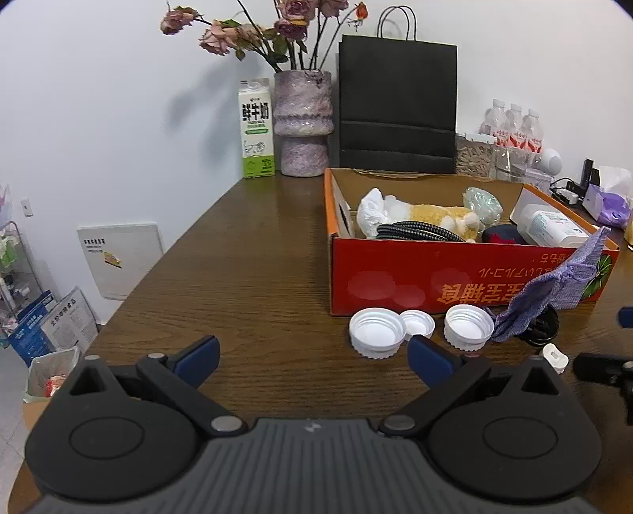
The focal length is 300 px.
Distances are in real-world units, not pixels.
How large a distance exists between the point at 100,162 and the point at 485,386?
1093 millimetres

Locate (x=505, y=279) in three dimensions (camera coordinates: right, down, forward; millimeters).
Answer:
(161, 13, 210)

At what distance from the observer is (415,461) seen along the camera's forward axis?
45mm

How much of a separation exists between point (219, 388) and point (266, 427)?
14.2cm

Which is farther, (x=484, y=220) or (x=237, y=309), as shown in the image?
(x=484, y=220)

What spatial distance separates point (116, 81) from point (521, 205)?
3.514 ft

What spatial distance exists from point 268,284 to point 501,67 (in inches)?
31.55

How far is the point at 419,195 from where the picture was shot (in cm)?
40.7

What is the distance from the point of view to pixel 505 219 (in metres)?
0.415

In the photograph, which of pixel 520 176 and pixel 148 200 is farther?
pixel 148 200

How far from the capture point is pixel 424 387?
176 mm

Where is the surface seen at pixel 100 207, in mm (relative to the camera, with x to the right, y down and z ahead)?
(-764, -205, 839)

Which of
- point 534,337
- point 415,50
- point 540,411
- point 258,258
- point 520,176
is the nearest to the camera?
point 540,411

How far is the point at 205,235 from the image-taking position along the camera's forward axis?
387 millimetres

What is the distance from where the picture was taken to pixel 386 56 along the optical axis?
49.2 centimetres

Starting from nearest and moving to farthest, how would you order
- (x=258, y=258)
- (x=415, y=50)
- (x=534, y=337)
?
(x=534, y=337) → (x=258, y=258) → (x=415, y=50)

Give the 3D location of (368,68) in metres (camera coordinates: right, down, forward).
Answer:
(0.114, -0.410, 0.509)

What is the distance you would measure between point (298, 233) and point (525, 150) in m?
0.664

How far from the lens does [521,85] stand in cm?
54.1

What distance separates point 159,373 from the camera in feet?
0.259

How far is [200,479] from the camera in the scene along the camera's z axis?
0.130 feet

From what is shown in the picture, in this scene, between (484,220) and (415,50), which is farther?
(415,50)

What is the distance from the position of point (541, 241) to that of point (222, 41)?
577mm
